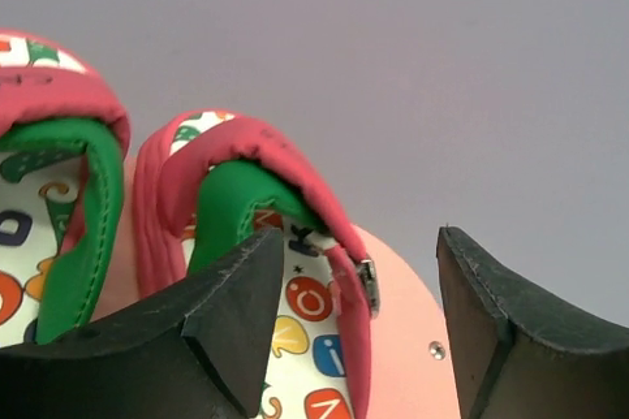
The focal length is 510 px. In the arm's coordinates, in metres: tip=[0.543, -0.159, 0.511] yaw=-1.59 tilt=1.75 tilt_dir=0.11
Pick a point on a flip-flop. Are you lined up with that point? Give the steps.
Flip-flop: pixel (44, 137)
Spot straight below the gripper: (224, 377)
Gap right in the picture ≈ -0.094 m
Gap up in the picture ≈ 0.034 m
Picture right, in the arm's axes = (cos(yaw), sin(yaw)) = (cos(-1.59), sin(-1.59)) = (-0.019, -1.000)
Picture up, in the arm's axes = (-sin(yaw), cos(yaw)) = (1.000, -0.019)
Move = gap right * picture right + gap up * picture up = -0.094 * (-0.019, -1.000) + 0.034 * (1.000, -0.019) = (0.036, 0.093) m
New position = tip + move = (0.543, -0.159) + (0.036, 0.093) = (0.579, -0.066) m
Distance to move = sqrt(0.036^2 + 0.093^2) = 0.100 m
Lined up (within 0.02 m)? 0.100 >= 0.02, so no
